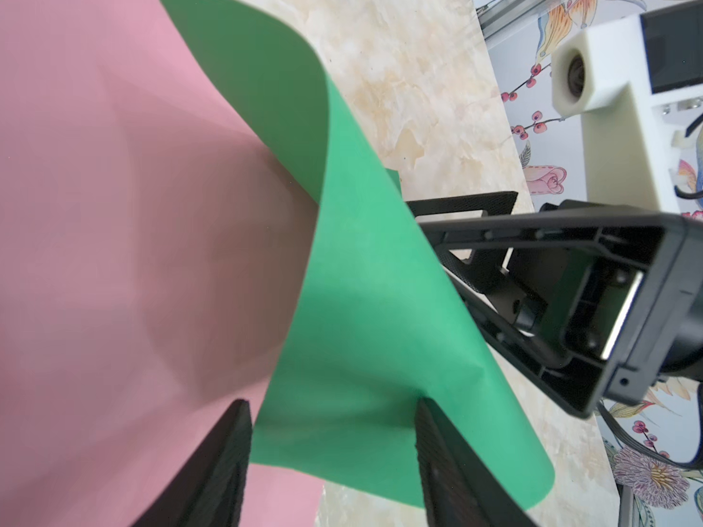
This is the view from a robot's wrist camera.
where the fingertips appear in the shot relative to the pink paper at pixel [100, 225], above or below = Below
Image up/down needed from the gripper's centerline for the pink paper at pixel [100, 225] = Up
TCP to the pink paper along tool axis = 1.4 inches
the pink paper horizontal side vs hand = Left
